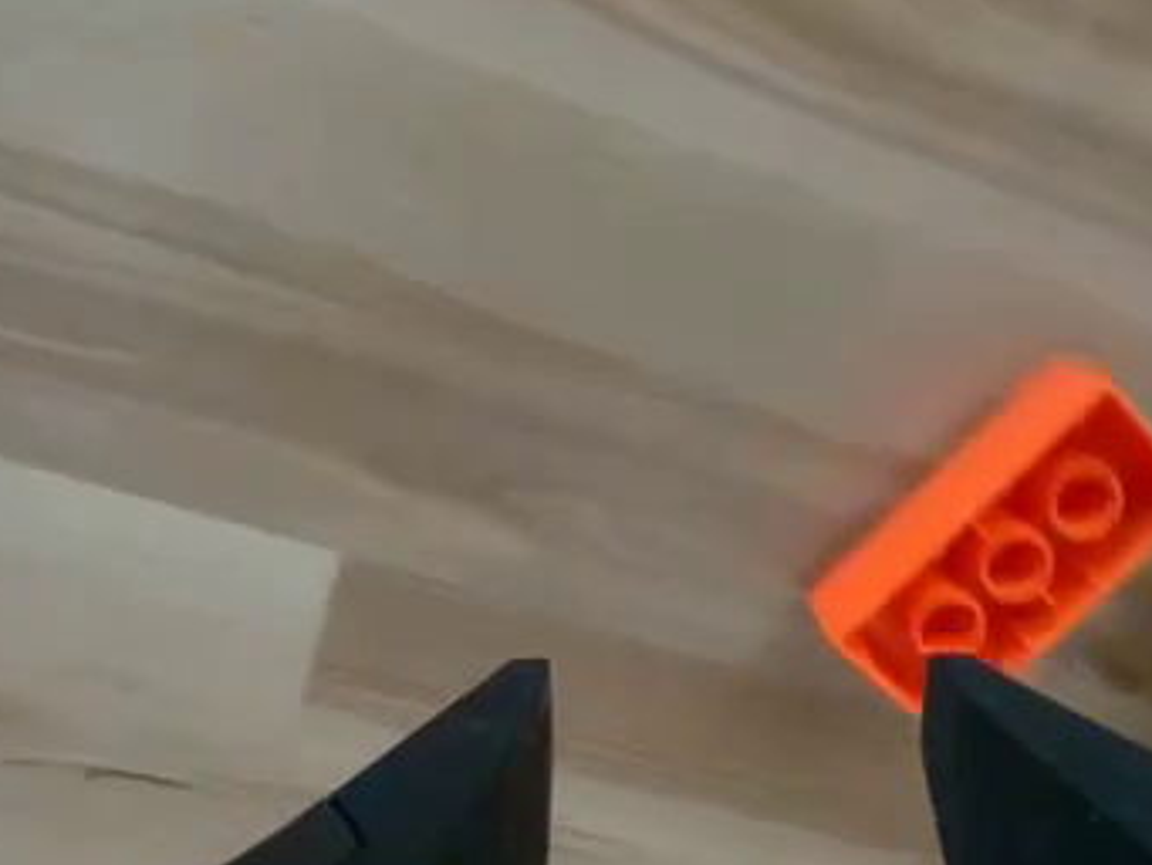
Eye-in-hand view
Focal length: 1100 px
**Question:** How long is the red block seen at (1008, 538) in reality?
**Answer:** about 64 mm

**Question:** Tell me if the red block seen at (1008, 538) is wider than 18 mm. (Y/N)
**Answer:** Y

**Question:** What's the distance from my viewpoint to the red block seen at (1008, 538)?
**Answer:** about 190 mm

